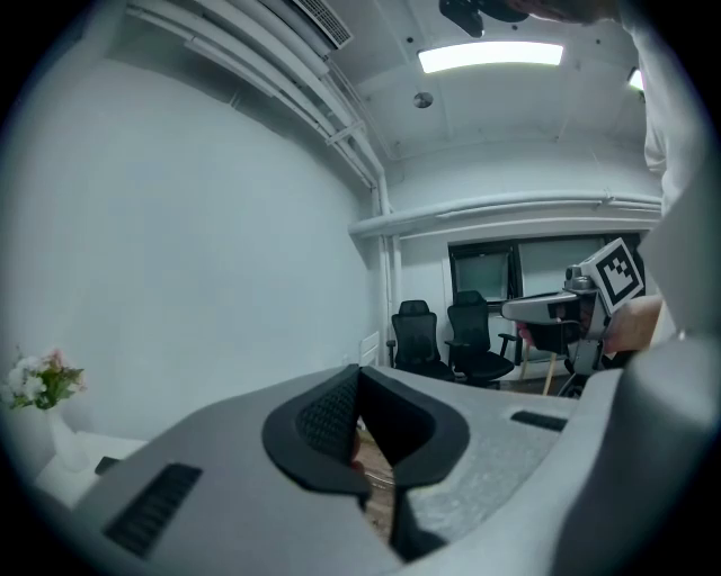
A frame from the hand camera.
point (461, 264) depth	2259 mm
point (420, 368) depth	1523 mm
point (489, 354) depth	1547 mm
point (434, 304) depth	2096 mm
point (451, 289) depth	2009 mm
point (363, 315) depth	2272 mm
